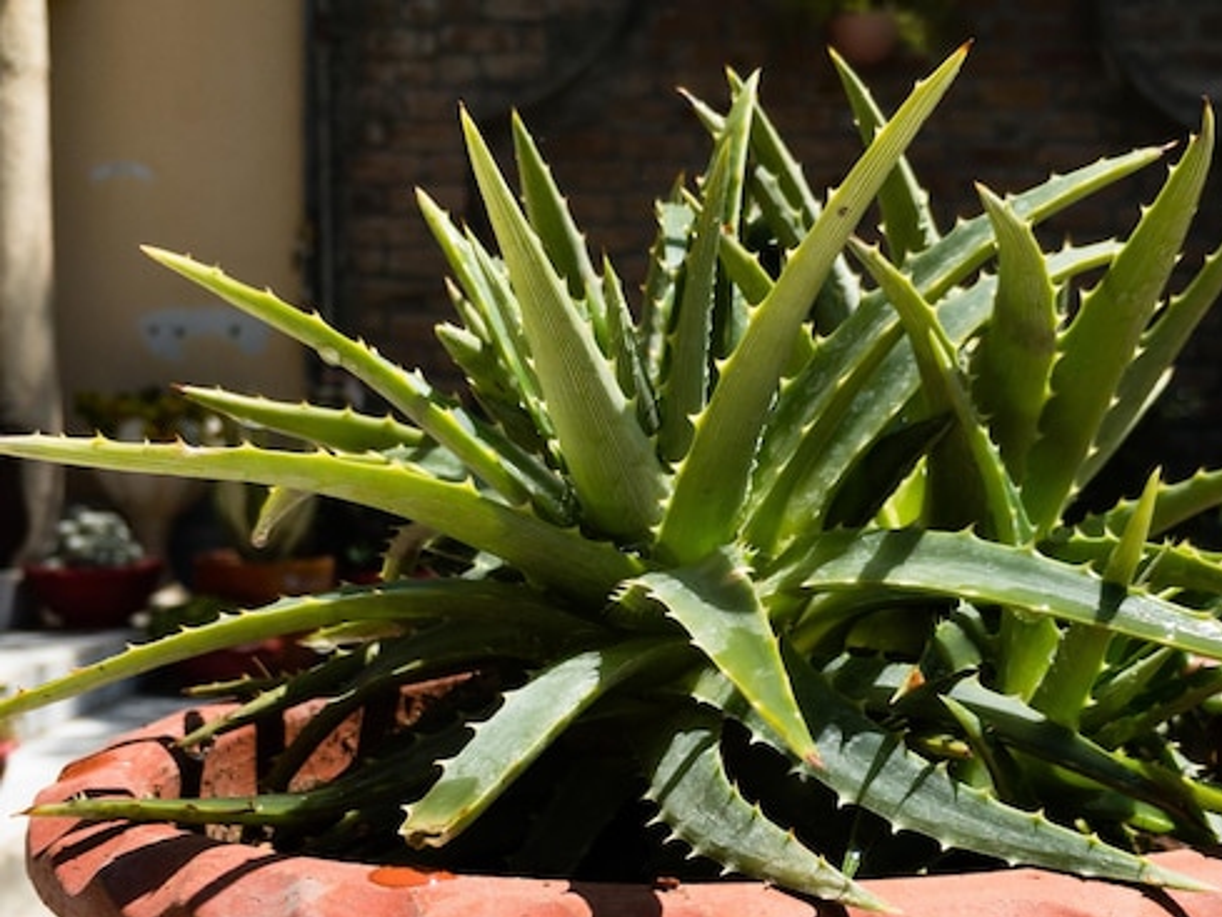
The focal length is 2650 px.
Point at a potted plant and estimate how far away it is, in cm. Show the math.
Pixel: (146, 488)
Edges: (133, 391), (166, 560)
Apparent size = √((166 - 133)² + (560 - 391)²) = 172 px
True size ≈ 19.4 cm
Depth = focal length · true size / apparent size = 2650 · 19.4 / 172 = 298.9 cm
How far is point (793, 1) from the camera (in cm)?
282.1
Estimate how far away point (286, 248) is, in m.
3.014
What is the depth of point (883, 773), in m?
1.008
